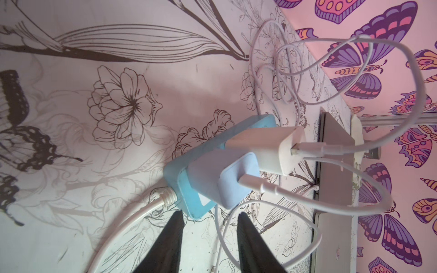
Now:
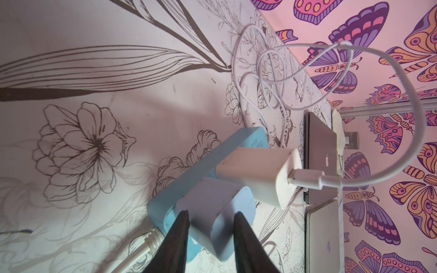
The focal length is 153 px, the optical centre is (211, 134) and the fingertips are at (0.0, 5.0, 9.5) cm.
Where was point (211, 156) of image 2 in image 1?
[224, 134]
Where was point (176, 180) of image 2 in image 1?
[192, 148]
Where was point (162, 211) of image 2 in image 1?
[176, 170]
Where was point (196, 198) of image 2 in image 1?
[207, 160]
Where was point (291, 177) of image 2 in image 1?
[295, 148]
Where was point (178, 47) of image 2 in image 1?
[203, 33]
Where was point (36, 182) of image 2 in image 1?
[88, 123]
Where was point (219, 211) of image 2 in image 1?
[226, 165]
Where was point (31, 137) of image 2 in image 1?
[88, 88]
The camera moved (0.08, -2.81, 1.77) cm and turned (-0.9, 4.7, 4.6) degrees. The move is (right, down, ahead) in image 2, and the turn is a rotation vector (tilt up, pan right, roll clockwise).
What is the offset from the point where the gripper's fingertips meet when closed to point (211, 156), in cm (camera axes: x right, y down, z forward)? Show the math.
Match in image 1: (224, 134)
Lens distortion: small
Without the rotation = (224, 134) rotated by (0.9, -4.7, -4.6) degrees = (211, 131)
Parallax in y = 131 - 156 = -25 px
Pixels from centre = 131 - 134 = -3 px
Depth = (focal length · move down - pixels from centre · move ahead) / parallax = (153 · (-2.81) - (-3) · 1.77) / (-25) = (-429.93 - (-5.31)) / (-25) = -424.62 / (-25) = 17.0 cm
Right of the camera = (x - centre x) · depth / focal length = (211 - 211) · 17.0 / 153 = 0.0 cm
Down from the camera = (y - centre y) · depth / focal length = (156 - 134) · 17.0 / 153 = 2.4 cm
From the fingertips = (right, down, depth) - fingertips = (0.0, 2.4, 17.0) - (0.0, 5.0, 9.5) = (0.0, -2.6, 7.5) cm
Would the fingertips close on that exact spot? no
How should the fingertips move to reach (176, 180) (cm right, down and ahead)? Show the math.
Match in image 1: (192, 148)
Lens distortion: small
Without the rotation = (192, 148) rotated by (0.9, -4.7, -4.6) degrees = (180, 148)
Parallax in y = 148 - 180 = -32 px
Pixels from centre = 148 - 134 = 14 px
Depth = (focal length · move down - pixels from centre · move ahead) / parallax = (153 · (-2.81) - 14 · 1.77) / (-32) = (-429.93 - 24.78) / (-32) = -454.71 / (-32) = 14.2 cm
Right of the camera ≈ -3.2 cm
Down from the camera ≈ 4.0 cm
From the fingertips = (right, down, depth) - fingertips = (-3.2, 4.0, 14.2) - (0.0, 5.0, 9.5) = (-3.2, -1.0, 4.7) cm
Would the fingertips close on that exact spot? no
